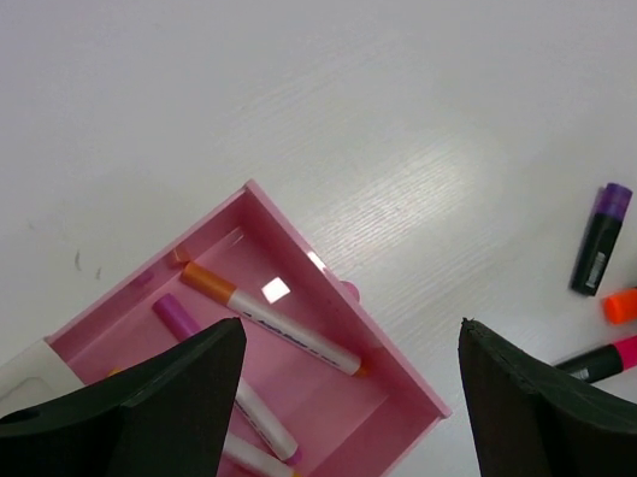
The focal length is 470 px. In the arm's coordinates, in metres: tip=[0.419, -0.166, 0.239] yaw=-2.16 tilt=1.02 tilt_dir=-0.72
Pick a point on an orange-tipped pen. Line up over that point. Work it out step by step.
Orange-tipped pen: pixel (273, 323)
Going straight down, the gripper lands at: (309, 332)
Offset right in the image ≈ -0.021 m
Offset up in the image ≈ 0.006 m
Image right, in the arm's axes = (cos(yaw), sin(yaw)) = (cos(-2.16), sin(-2.16)) = (-0.556, -0.831)
Image up, in the arm's axes = (-sin(yaw), cos(yaw)) = (0.831, -0.556)
Move = offset right × image right + offset up × image up = -0.021 × (-0.556, -0.831) + 0.006 × (0.831, -0.556) = (0.017, 0.014) m
Goal = tip + move = (0.419, -0.166) + (0.017, 0.014) = (0.436, -0.152) m
Distance to move = √(0.017² + 0.014²) = 0.022 m
Lined up before moving (within 0.02 m)? 0.022 ≥ 0.02, so no
